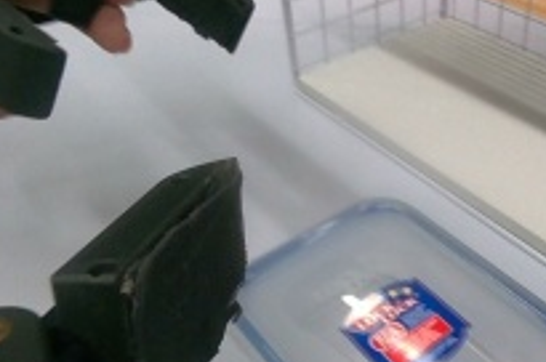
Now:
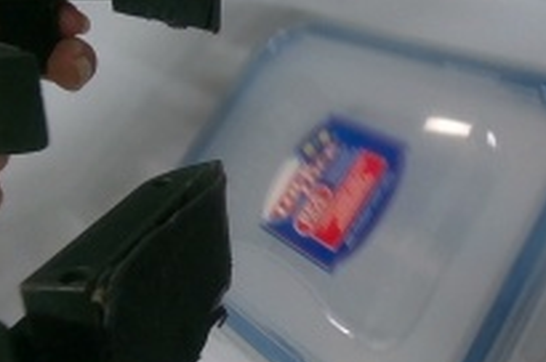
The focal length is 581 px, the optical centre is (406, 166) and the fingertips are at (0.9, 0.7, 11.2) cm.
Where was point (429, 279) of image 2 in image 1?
out of view
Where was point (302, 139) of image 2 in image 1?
[388, 285]
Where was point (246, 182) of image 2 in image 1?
[332, 293]
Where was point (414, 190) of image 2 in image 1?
[468, 356]
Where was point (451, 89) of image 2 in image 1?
[506, 304]
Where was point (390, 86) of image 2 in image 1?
[463, 281]
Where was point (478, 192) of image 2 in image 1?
out of view
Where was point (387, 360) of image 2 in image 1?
out of view
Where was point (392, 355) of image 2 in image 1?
out of view
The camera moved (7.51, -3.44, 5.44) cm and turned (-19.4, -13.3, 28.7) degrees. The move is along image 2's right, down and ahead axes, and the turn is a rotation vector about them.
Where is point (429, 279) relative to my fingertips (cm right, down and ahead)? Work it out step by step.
In image 1: out of view, so can't triangulate
Estimated depth ~ 12.6 cm
Right of the camera = (x - centre x) * depth / focal length = (429 - 406) * 12.6 / 581 = 0.5 cm
Down from the camera = (y - centre y) * depth / focal length = (279 - 166) * 12.6 / 581 = 2.5 cm
From the fingertips = (right, down, depth) - fingertips = (0.5, 2.5, 12.6) - (0.9, 0.7, 11.2) = (-0.4, 1.8, 1.4) cm
If I closed now, would that point be between the fingertips? no
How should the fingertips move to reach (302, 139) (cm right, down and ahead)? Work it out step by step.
In image 1: (388, 285)
Lens distortion: small
Corrected for the turn = (388, 285) rotated by (19.4, 13.3, -28.7) degrees = (531, 54)
Disparity in x = 531 - 302 = 229 px
Pixels from centre = 531 - 406 = 125 px
Depth = (focal length * move right - pixels from centre * move ahead) / disparity = (581 * 7.51 - 125 * 5.44) / 229 = (4363.31 - 680) / 229 = 3683.31 / 229 = 16.1 cm
Right of the camera = (x - centre x) * depth / focal length = (302 - 406) * 16.1 / 581 = -2.9 cm
Down from the camera = (y - centre y) * depth / focal length = (139 - 166) * 16.1 / 581 = -0.7 cm
From the fingertips = (right, down, depth) - fingertips = (-2.9, -0.7, 16.1) - (0.9, 0.7, 11.2) = (-3.8, -1.4, 4.9) cm
If I closed now, would that point be between the fingertips? no
